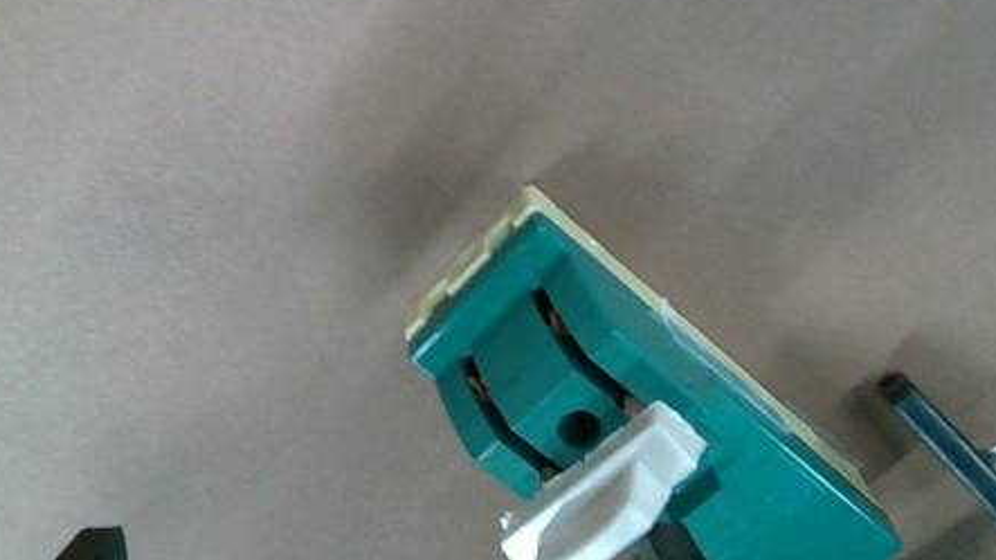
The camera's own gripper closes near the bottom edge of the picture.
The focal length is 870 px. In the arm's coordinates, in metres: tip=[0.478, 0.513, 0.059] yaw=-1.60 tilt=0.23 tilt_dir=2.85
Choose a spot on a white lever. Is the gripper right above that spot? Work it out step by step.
White lever: at (605, 500)
Where the gripper would land: (411, 375)
Error right in the picture ≈ 0.040 m
Error up in the picture ≈ 0.015 m, after correcting for the viewing angle (in raw pixels, the point is below the landing spot)
Picture right, in the arm's axes = (cos(yaw), sin(yaw)) = (cos(-1.60), sin(-1.60)) = (-0.029, -1.000)
Picture up, in the arm's axes = (-sin(yaw), cos(yaw)) = (1.000, -0.029)
Move = error right × picture right + error up × picture up = 0.040 × (-0.029, -1.000) + 0.015 × (1.000, -0.029) = (0.014, -0.040) m
New position = tip + move = (0.478, 0.513) + (0.014, -0.040) = (0.492, 0.473) m
Distance to move = √(0.014² + (-0.040)²) = 0.042 m
Lined up (within 0.02 m)? 0.042 ≥ 0.02, so no
